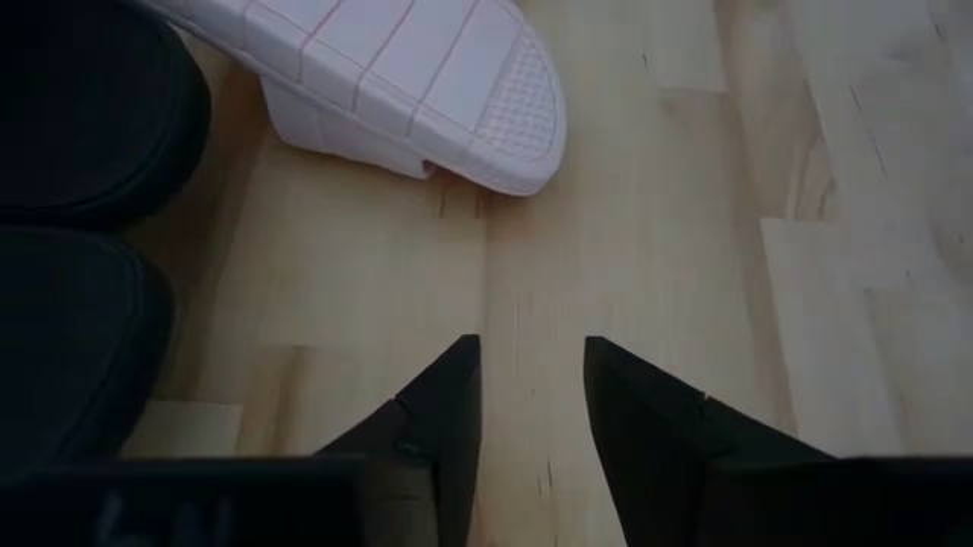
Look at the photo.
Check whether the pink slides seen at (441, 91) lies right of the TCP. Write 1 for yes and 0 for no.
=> 0
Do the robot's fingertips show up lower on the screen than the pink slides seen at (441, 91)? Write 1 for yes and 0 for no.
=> 1.
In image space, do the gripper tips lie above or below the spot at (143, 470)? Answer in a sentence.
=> The gripper tips appear above the spot at (143, 470) in the picture.
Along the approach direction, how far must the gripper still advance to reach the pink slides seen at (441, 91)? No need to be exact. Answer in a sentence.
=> Depth-wise, along the approach, the pink slides seen at (441, 91) lies in front of the fingers by 10 cm.
